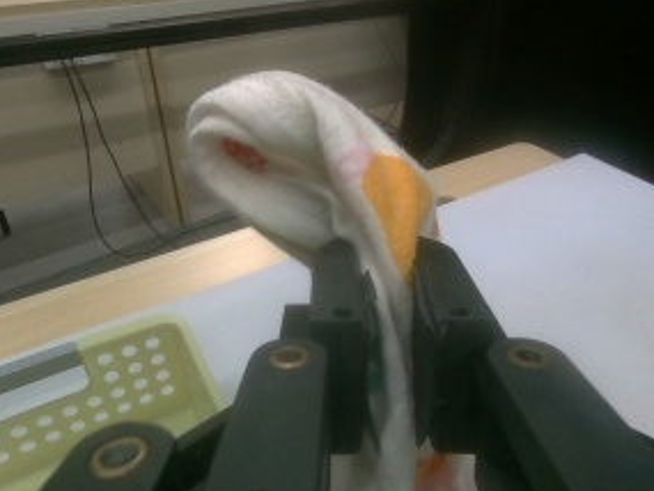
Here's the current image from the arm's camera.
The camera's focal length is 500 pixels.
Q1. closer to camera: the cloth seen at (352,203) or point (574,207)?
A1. the cloth seen at (352,203)

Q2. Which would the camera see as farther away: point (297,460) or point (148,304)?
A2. point (148,304)

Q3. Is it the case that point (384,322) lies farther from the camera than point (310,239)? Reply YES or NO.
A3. NO

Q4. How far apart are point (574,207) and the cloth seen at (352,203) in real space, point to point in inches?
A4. ~22.7 inches

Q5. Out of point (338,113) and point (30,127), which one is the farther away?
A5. point (30,127)

